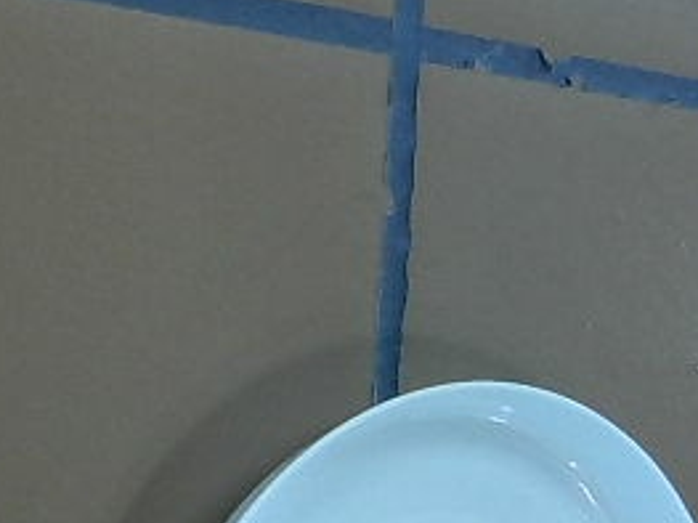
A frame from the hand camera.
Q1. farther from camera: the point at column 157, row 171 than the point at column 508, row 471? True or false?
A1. False.

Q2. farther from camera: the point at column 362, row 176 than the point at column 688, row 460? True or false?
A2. False.

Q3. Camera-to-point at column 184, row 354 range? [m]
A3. About 0.299 meters.

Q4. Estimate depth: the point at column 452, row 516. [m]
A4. About 0.337 meters.

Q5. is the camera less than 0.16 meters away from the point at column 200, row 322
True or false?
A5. False.

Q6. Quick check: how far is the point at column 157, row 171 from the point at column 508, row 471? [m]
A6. About 0.128 meters.

